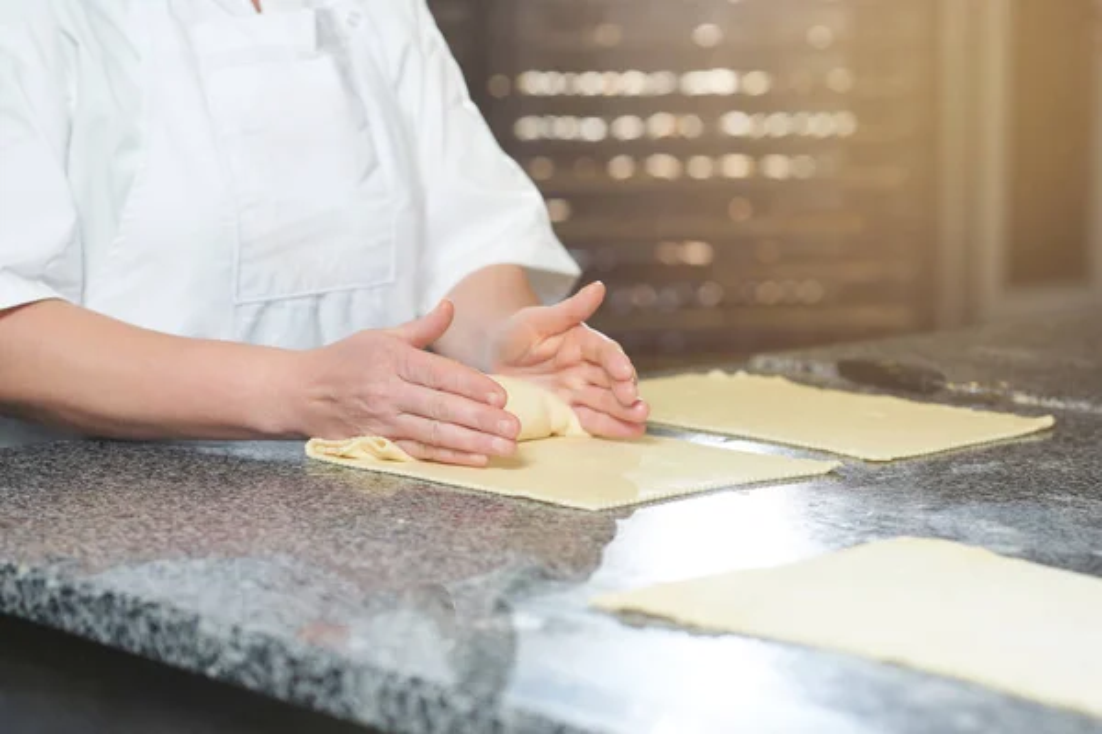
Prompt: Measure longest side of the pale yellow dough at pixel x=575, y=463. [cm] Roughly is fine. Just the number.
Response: 41

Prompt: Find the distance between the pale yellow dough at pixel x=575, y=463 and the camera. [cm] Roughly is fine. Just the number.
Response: 200

